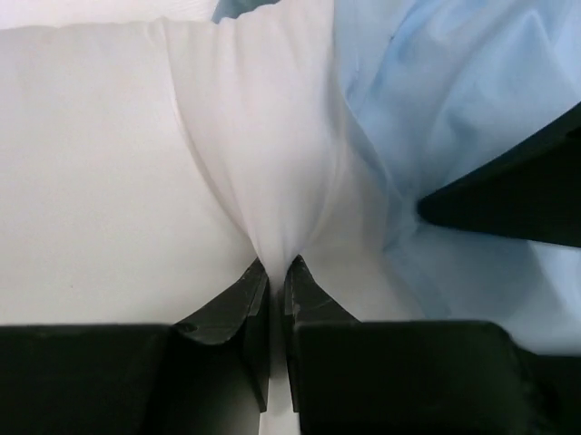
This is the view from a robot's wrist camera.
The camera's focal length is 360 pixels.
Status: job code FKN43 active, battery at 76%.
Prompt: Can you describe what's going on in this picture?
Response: A black gripper in the foreground is holding a bunched-up piece of pale, whitish fabric between its fingers. Light blue fabric lies beside it on the right, and another dark, pointed shape reaches in from the right edge.

Prompt: Check if the point located at column 471, row 100 is closer to camera than the surface at column 317, row 286.
Response: no

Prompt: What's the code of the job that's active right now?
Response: FKN43

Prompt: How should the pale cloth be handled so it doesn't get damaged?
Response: Keep a gentle but firm grip and move it slowly, so the fabric doesn't snag or tear.

Prompt: Which is the more faraway one, the surface at column 393, row 44 or the surface at column 478, row 195?
Response: surface at column 393, row 44

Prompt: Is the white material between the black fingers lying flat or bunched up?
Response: Bunched up

